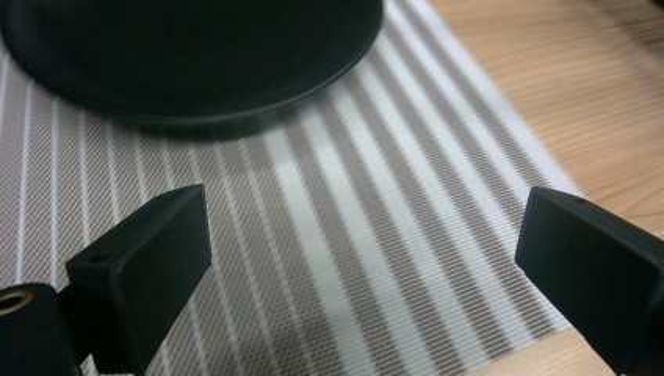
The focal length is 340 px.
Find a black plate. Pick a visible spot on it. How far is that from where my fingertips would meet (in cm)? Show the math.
Where the fingertips would meet: pixel (361, 210), depth ≈ 11.4 cm
Black plate: pixel (196, 63), depth ≈ 19.7 cm
Forward = object depth - fingertip depth = 19.7 - 11.4 = 8.3 cm
Right of the fingertips ≈ -8.8 cm
Down from the fingertips ≈ -8.0 cm
Straight-line distance = sqrt(forward^2 + right^2 + down^2) = sqrt(8.3^2 + (-8.8)^2 + (-8.0)^2) = 14.5 cm
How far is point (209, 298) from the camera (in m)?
0.140
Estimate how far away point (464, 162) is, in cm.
18.5
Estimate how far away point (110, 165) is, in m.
0.167
